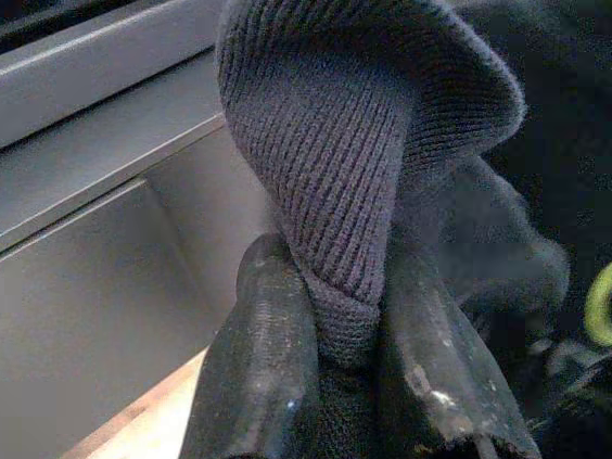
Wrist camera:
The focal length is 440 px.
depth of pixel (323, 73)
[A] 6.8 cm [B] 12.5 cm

A

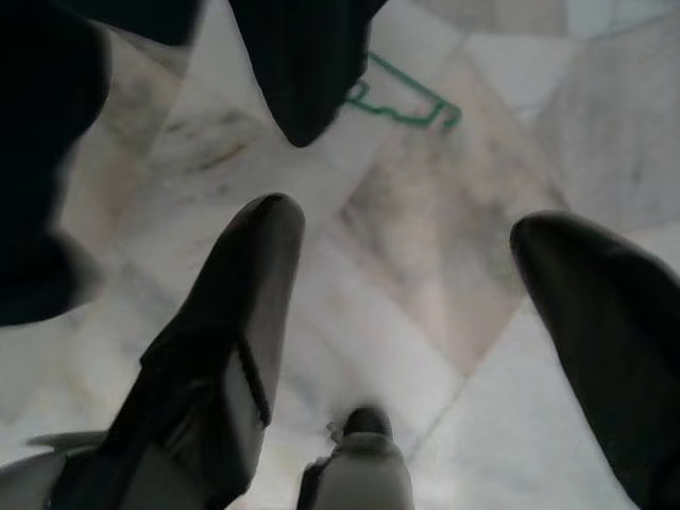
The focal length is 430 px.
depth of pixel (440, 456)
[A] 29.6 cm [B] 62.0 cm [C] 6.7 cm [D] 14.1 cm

B

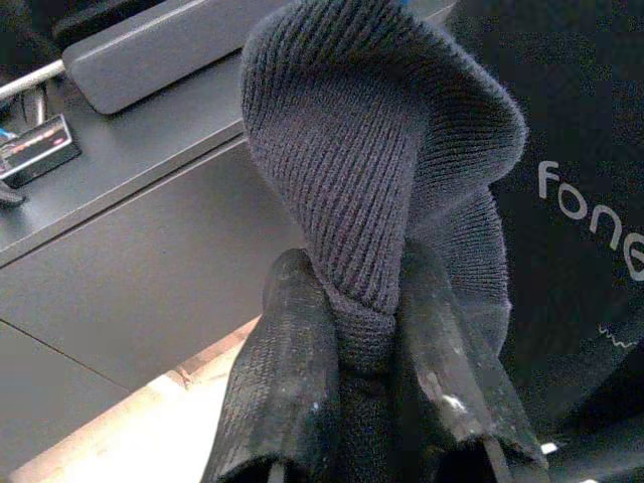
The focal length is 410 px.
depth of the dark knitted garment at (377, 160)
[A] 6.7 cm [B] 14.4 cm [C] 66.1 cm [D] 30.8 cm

A

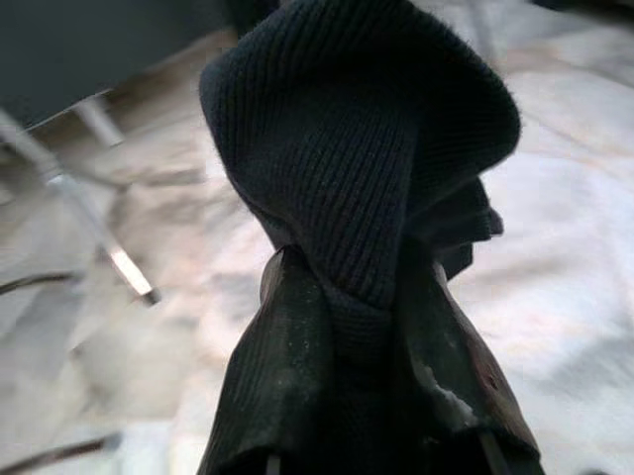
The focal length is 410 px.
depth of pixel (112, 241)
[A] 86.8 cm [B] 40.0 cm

A

